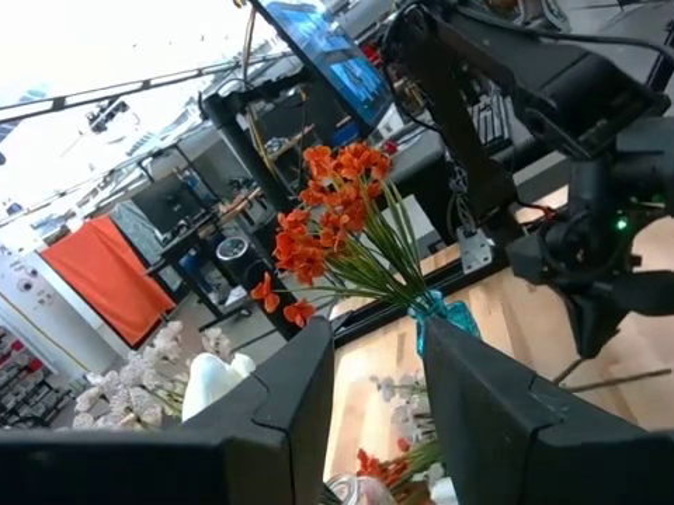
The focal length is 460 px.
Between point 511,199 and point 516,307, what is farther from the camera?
point 511,199

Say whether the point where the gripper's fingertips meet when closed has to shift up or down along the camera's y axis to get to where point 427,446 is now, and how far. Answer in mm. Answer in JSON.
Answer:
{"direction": "down", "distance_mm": 197}

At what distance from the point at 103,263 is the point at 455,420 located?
597.4 centimetres

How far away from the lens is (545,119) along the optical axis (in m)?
0.389

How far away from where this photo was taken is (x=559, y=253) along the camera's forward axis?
38.7 cm

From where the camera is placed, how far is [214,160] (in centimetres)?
525.2

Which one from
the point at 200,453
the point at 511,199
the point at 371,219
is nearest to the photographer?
the point at 200,453

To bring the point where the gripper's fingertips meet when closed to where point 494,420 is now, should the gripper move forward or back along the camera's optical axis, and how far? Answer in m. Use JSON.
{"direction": "back", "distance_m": 0.042}

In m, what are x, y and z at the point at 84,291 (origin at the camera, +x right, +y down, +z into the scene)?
(-2.947, 0.452, 5.291)

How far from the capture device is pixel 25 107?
317.7 cm

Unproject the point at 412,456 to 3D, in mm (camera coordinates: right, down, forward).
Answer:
(83, 226, 498)

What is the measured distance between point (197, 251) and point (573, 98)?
4.335 metres

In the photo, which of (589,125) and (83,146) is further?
(83,146)

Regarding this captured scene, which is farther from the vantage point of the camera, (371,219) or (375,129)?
(375,129)

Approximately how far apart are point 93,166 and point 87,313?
178.3 cm

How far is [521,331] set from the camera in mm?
583

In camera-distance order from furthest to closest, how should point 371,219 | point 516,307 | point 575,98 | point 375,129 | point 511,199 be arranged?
point 375,129 > point 511,199 > point 516,307 > point 371,219 > point 575,98

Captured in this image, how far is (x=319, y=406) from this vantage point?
7.8 centimetres

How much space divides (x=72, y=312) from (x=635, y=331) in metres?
6.122

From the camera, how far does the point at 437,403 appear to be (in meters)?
0.093

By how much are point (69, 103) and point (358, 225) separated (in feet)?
12.955

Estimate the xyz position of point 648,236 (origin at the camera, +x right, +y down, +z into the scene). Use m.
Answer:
(0.404, -0.021, 0.585)

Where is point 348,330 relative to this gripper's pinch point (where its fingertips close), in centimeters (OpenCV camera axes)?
(1.2, 12.6, 74.6)

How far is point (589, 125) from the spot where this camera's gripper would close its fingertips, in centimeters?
35.3

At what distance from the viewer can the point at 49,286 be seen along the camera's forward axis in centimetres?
530.5

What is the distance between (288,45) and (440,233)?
1.795 feet

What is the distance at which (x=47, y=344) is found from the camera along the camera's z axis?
5197 mm
